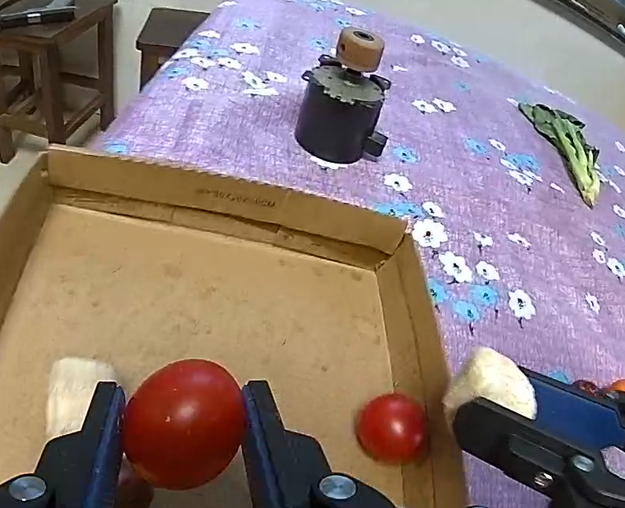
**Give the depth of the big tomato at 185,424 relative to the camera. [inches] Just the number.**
4

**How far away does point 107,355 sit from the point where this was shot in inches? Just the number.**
7

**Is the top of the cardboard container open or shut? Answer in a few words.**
Open at the top

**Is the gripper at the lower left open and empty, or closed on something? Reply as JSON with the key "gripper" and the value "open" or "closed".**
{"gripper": "closed"}

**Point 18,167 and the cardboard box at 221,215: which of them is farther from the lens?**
point 18,167

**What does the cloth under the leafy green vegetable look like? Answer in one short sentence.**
It is a purple cloth with white and blue flowers.

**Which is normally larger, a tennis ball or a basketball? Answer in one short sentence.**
A basketball is normally larger than a tennis ball.

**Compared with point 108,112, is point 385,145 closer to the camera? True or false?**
True

